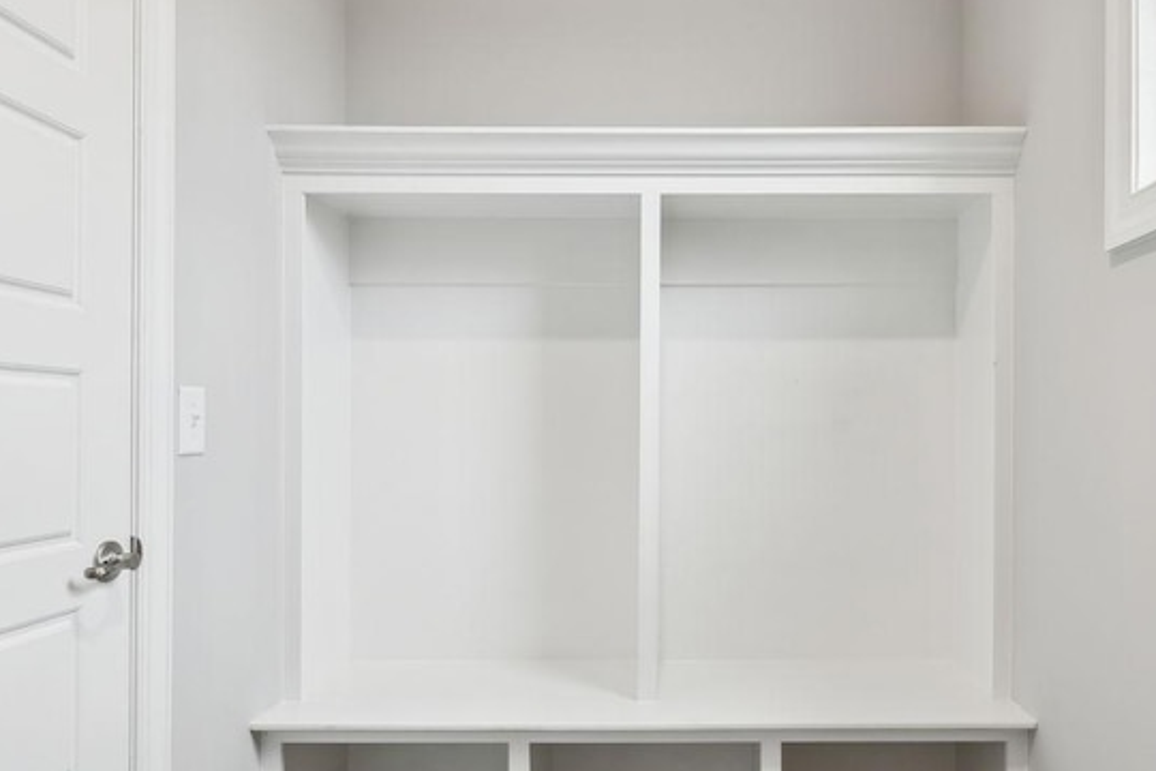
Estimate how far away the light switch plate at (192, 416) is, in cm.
180.7
